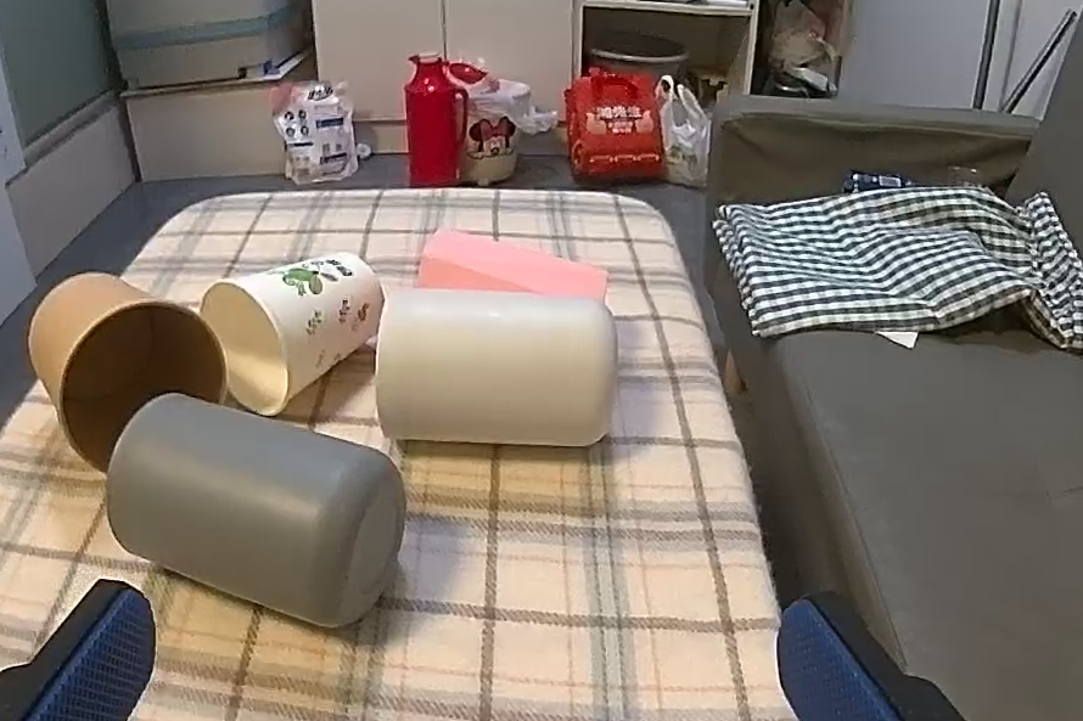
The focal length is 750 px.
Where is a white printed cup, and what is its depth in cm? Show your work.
Position in the image: (298, 328)
Endpoints: (278, 267), (318, 380)
Size in the image = sqrt((318 - 278)^2 + (380 - 267)^2) = 120 px
Physical size: about 6.0 cm
Distance = focal length * physical size / size in the image = 750 * 6.0 / 120 = 37.5 cm
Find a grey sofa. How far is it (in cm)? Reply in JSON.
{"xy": [1078, 434], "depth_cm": 61.1}
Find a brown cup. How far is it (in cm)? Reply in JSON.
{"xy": [124, 366], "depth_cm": 38.5}
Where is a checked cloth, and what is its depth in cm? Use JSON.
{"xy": [907, 264], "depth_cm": 81.0}
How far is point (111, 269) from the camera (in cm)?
159.1
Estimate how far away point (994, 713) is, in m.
0.40
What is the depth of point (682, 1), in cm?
176.9
